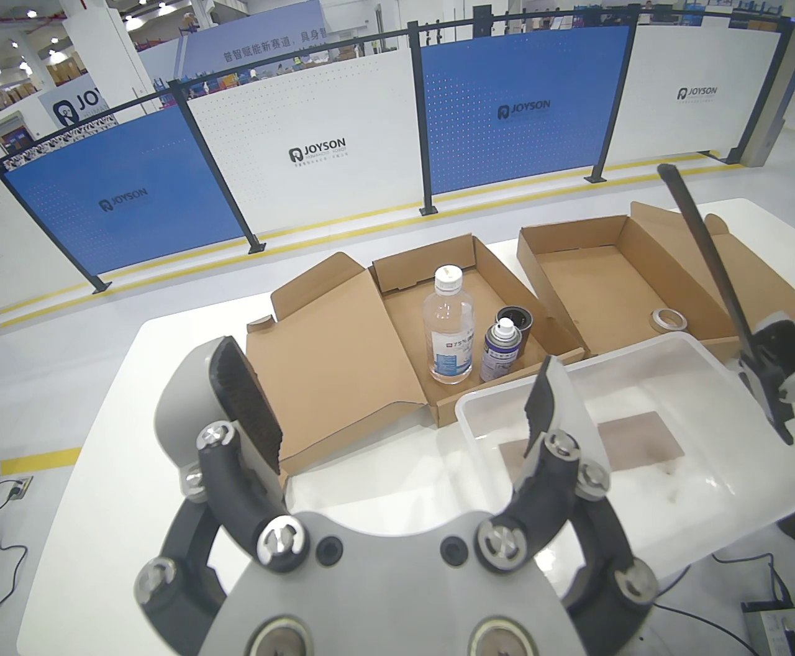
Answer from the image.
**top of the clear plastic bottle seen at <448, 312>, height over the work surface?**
About 18.3 cm

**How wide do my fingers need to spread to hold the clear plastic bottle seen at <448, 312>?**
About 6.0 cm

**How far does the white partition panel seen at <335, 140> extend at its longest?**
About 143.2 cm

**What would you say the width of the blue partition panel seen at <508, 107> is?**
About 92.8 cm

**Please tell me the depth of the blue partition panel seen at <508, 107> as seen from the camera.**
About 201.2 cm

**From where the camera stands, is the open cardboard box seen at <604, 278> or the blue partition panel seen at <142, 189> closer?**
The open cardboard box

